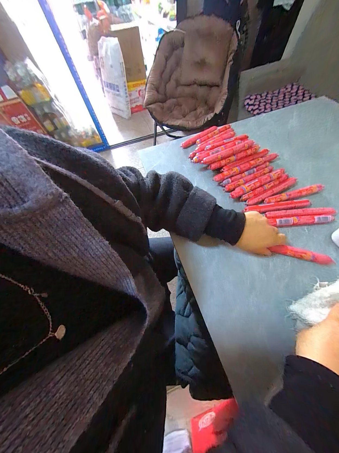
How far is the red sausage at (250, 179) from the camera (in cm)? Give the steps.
Endpoints: (223, 190), (271, 166)
Physical size ≈ 14.9 cm
Size in the image = √((271 - 223)² + (190 - 166)²) = 54 px
Focal length ≈ 150 px
Distance from the camera = focal length · physical size / size in the image = 150 · 14.9 / 54 = 41.4 cm
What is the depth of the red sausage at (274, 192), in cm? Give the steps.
Endpoints: (247, 206), (296, 179)
Physical size ≈ 14.7 cm
Size in the image = √((296 - 247)² + (206 - 179)²) = 56 px
Distance from the camera = focal length · physical size / size in the image = 150 · 14.7 / 56 = 39.4 cm
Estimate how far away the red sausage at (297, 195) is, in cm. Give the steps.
Endpoints: (264, 203), (324, 186)
Physical size ≈ 15.7 cm
Size in the image = √((324 - 264)² + (203 - 186)²) = 62 px
Distance from the camera = focal length · physical size / size in the image = 150 · 15.7 / 62 = 38.0 cm
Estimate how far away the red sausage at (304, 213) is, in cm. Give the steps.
Endpoints: (264, 214), (336, 210)
Physical size ≈ 17.0 cm
Size in the image = √((336 - 264)² + (214 - 210)²) = 72 px
Distance from the camera = focal length · physical size / size in the image = 150 · 17.0 / 72 = 35.4 cm
